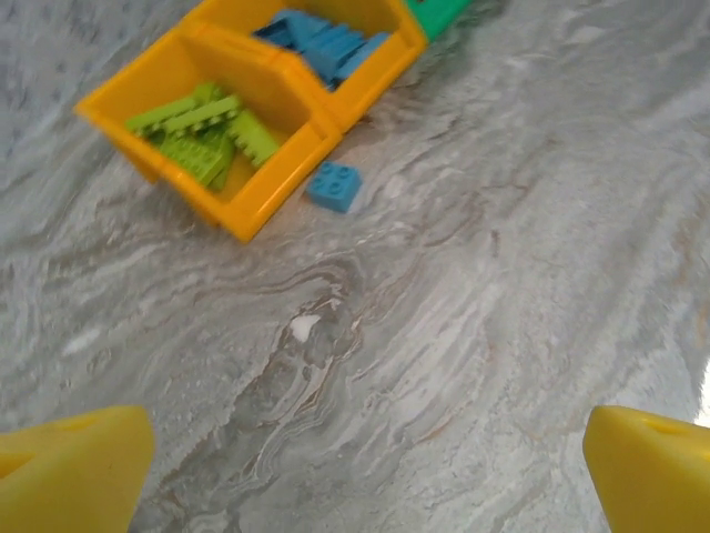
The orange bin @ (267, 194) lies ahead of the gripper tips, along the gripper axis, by 24 cm.
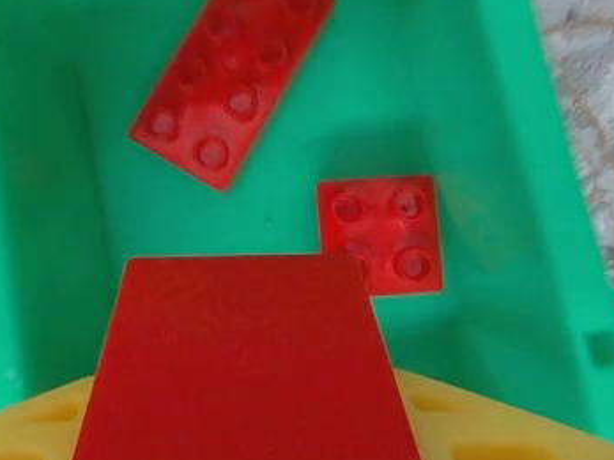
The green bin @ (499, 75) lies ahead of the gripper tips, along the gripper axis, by 6 cm.
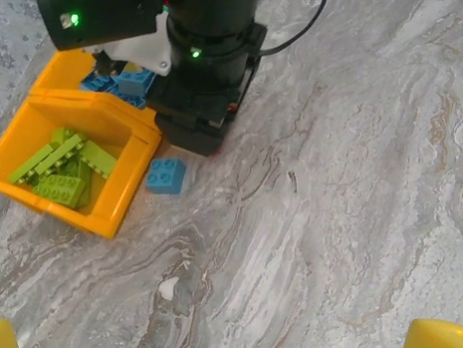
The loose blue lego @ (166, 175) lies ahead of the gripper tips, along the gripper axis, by 29 cm.
